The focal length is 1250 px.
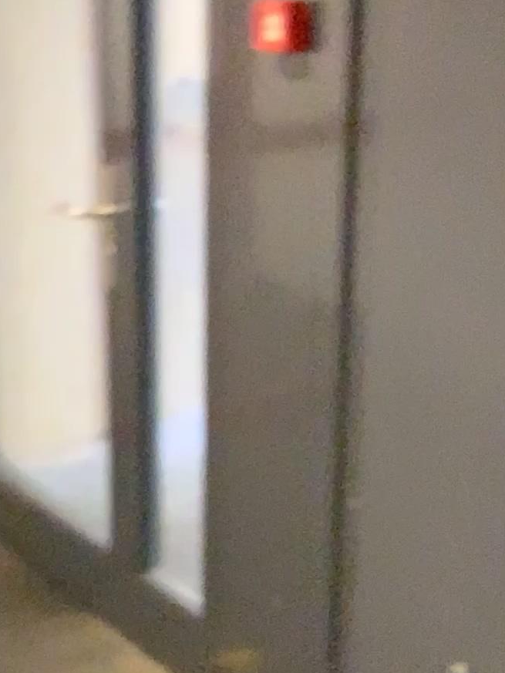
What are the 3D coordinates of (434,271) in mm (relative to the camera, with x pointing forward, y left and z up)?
(2090, -306, 109)

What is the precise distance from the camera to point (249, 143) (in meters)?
2.44

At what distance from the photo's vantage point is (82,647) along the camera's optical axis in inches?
119

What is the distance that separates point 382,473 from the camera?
2.27m

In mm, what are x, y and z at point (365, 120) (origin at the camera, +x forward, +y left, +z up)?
(2170, -196, 373)

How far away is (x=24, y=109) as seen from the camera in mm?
3816

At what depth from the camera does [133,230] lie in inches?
113

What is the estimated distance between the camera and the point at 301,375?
7.89 feet

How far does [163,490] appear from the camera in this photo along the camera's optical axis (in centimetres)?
294

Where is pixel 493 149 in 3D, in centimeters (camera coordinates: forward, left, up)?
(194, -37, 29)

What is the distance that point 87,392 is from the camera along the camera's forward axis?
13.6 feet

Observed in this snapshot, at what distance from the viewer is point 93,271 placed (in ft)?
13.4
